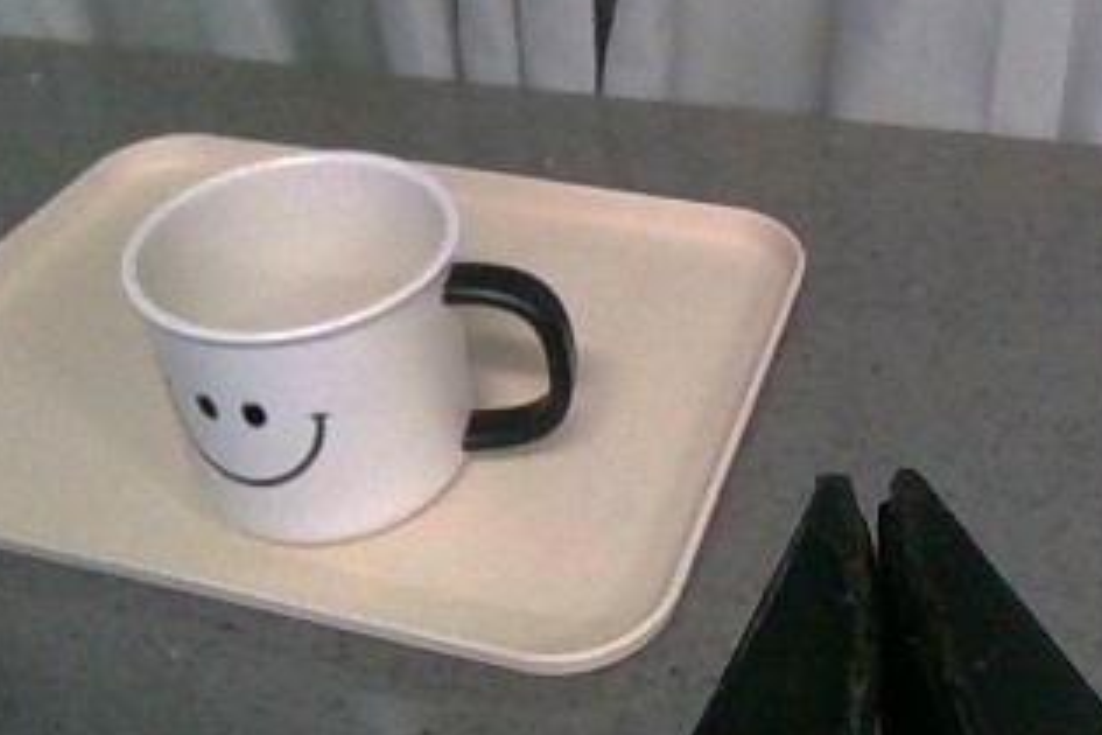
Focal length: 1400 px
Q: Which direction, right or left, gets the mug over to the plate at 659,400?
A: right
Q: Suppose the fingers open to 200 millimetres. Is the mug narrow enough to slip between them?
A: yes
